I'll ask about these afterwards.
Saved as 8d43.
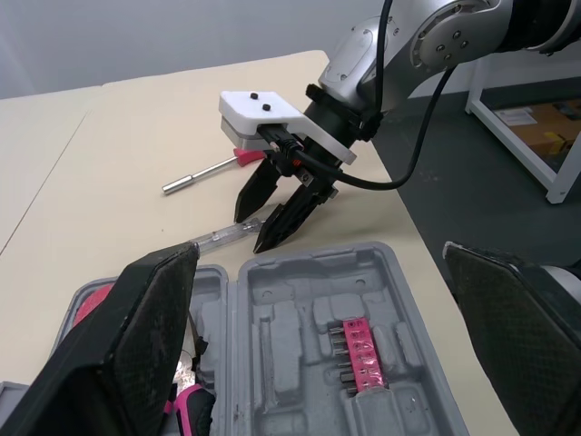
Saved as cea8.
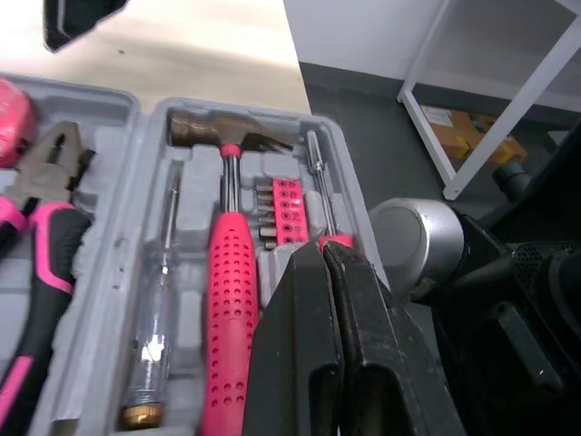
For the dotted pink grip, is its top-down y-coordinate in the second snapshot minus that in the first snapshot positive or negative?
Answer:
negative
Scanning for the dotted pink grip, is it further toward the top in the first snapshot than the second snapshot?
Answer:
no
